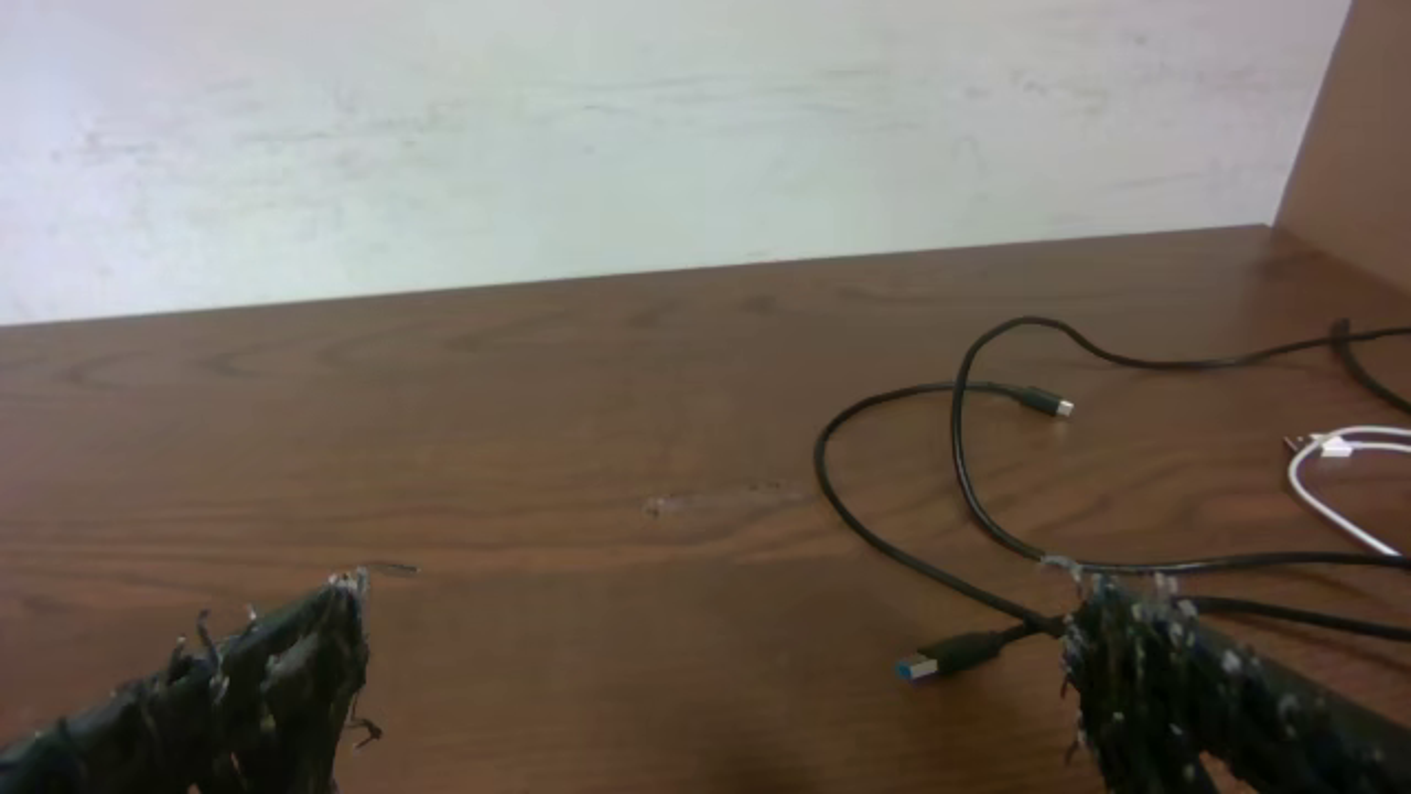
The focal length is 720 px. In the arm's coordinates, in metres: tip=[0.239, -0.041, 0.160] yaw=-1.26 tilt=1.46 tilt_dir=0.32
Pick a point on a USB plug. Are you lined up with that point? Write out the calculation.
USB plug: at (931, 660)
Spot straight below the gripper: below the picture
Error right in the picture ≈ 0.076 m
Error up in the picture ≈ 0.127 m
Picture right, in the arm's axes = (cos(yaw), sin(yaw)) = (cos(-1.26), sin(-1.26)) = (0.306, -0.952)
Picture up, in the arm's axes = (-sin(yaw), cos(yaw)) = (0.952, 0.306)
Move = error right × picture right + error up × picture up = 0.076 × (0.306, -0.952) + 0.127 × (0.952, 0.306) = (0.144, -0.033) m
Target = tip + move = (0.239, -0.041) + (0.144, -0.033) = (0.383, -0.074) m
Distance to move = √(0.144² + (-0.033)²) = 0.148 m
Lined up (within 0.02 m)? 0.148 ≥ 0.02, so no
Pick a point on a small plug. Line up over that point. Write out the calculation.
Small plug: at (1059, 406)
Spot straight below the gripper: below the picture
Error right in the picture ≈ 0.193 m
Error up in the picture ≈ 0.290 m
Picture right, in the arm's axes = (cos(yaw), sin(yaw)) = (cos(-1.26), sin(-1.26)) = (0.306, -0.952)
Picture up, in the arm's axes = (-sin(yaw), cos(yaw)) = (0.952, 0.306)
Move = error right × picture right + error up × picture up = 0.193 × (0.306, -0.952) + 0.290 × (0.952, 0.306) = (0.335, -0.095) m
Target = tip + move = (0.239, -0.041) + (0.335, -0.095) = (0.574, -0.136) m
Distance to move = √(0.335² + (-0.095)²) = 0.348 m
Already lined up (within 0.02 m)? 0.348 ≥ 0.02, so no
